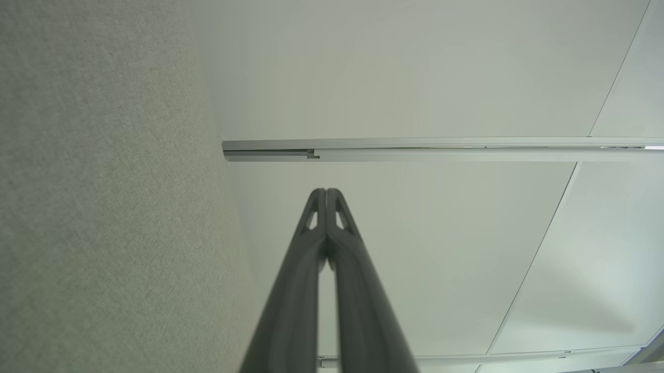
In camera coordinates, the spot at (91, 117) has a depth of 6.4 in.
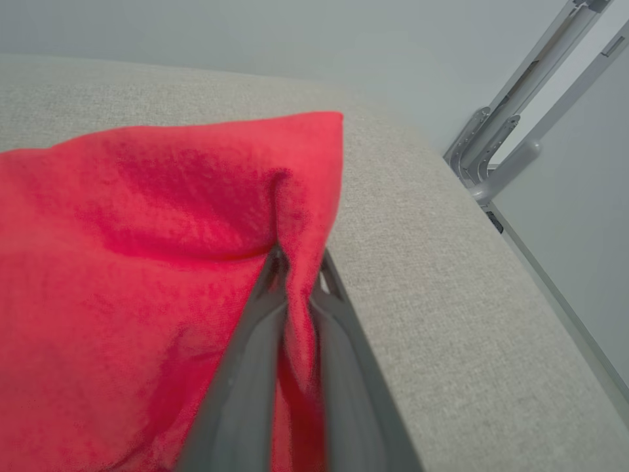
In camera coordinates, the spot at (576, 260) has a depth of 24.5 in.
